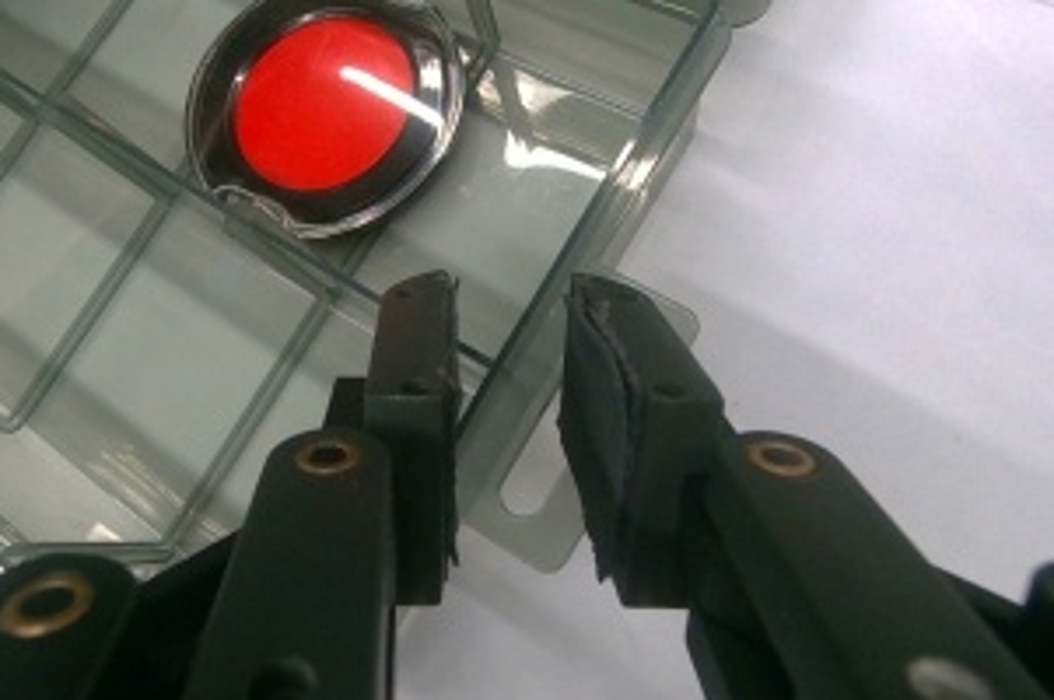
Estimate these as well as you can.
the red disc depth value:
16 centimetres
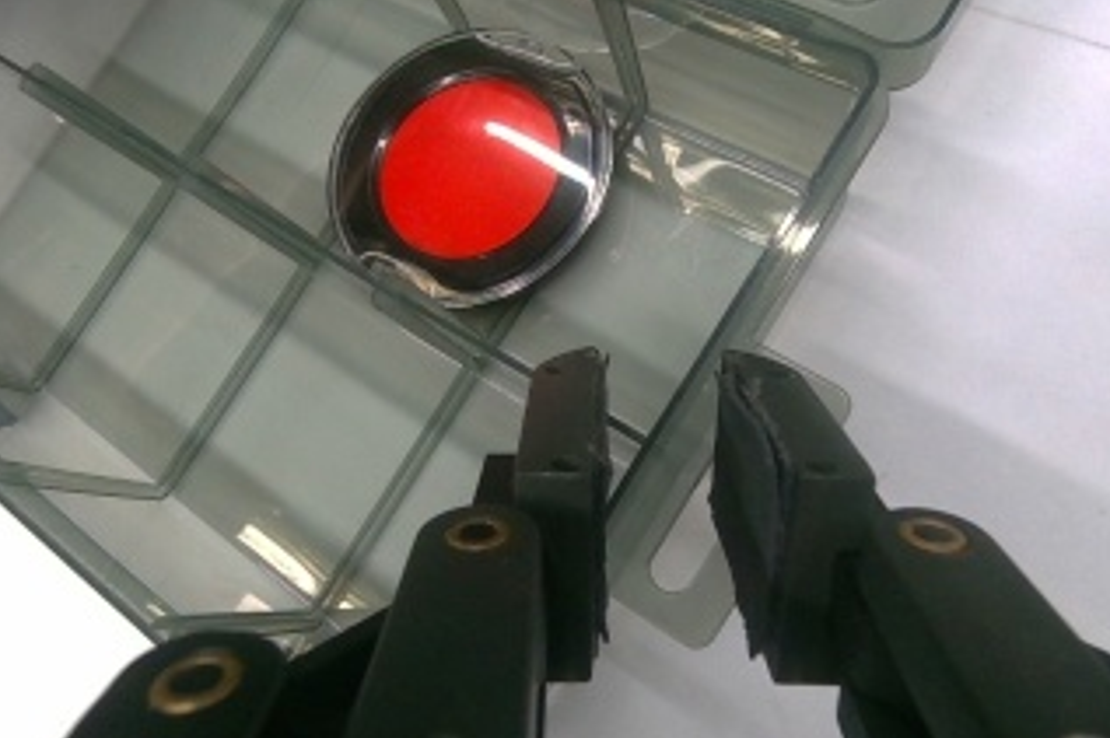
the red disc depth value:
16 centimetres
